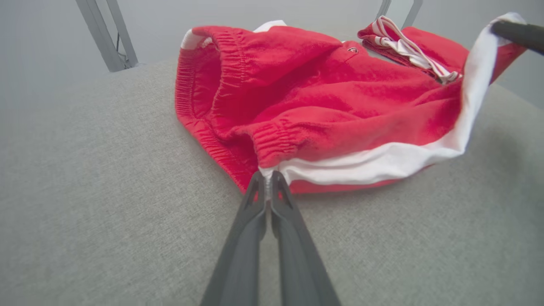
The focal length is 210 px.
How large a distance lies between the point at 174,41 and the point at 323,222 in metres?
0.546

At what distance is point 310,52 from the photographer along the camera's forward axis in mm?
160

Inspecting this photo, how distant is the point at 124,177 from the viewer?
14.2 centimetres

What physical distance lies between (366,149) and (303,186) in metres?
0.043

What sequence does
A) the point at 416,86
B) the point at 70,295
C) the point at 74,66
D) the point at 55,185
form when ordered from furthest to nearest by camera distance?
the point at 74,66 → the point at 416,86 → the point at 55,185 → the point at 70,295

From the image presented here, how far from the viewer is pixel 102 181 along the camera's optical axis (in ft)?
0.458

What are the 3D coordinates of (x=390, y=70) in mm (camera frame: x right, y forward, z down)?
(110, 188, -71)

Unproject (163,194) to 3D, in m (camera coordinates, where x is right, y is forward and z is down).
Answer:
(-0.069, 0.136, 0.030)

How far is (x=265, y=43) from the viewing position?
0.464 feet

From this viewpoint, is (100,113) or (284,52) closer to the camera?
(284,52)

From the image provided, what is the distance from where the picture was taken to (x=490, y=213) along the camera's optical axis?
16.0 cm

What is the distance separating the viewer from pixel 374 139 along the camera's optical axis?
0.122 metres

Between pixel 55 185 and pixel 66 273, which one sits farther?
pixel 55 185

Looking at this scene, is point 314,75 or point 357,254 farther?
point 314,75

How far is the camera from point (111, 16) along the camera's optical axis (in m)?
0.402

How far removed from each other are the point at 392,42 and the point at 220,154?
1.068 feet

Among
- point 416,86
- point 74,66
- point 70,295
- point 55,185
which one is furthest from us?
point 74,66

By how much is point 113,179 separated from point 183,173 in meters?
0.047

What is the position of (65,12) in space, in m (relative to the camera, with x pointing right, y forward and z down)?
(-0.361, 0.348, -0.242)

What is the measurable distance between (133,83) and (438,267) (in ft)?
1.022

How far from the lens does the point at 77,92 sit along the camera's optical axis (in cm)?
21.4

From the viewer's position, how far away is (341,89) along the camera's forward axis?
0.540 feet

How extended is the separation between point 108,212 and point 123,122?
87mm
